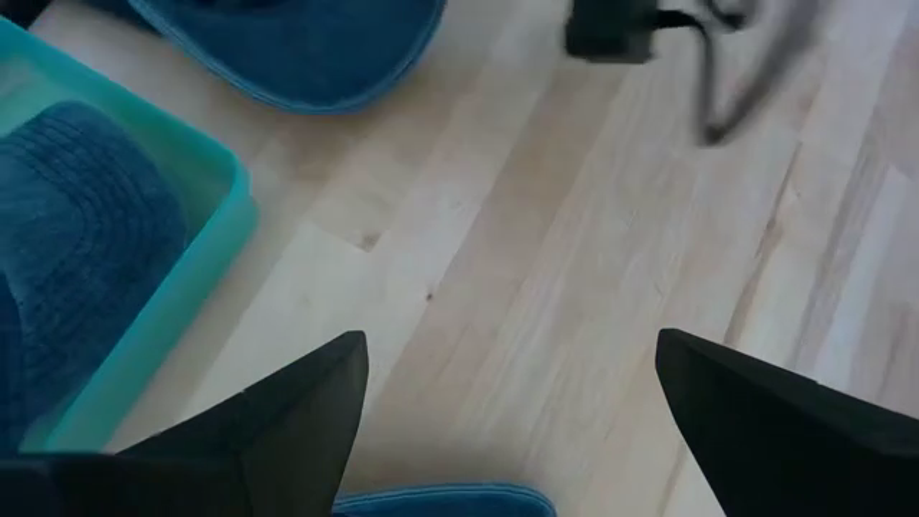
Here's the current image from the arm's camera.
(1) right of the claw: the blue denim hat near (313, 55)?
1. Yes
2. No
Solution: 2
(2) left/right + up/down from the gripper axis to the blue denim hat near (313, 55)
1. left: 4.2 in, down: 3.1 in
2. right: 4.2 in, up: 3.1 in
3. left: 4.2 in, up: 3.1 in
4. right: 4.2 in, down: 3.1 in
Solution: 3
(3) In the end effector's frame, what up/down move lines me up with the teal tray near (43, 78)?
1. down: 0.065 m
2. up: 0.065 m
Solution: 2
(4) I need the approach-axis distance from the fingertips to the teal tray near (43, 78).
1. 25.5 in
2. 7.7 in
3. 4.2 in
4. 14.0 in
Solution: 2
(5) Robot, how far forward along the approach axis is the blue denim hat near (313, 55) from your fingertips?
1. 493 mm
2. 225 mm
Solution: 2
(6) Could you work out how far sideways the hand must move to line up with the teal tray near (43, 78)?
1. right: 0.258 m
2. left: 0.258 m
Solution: 2
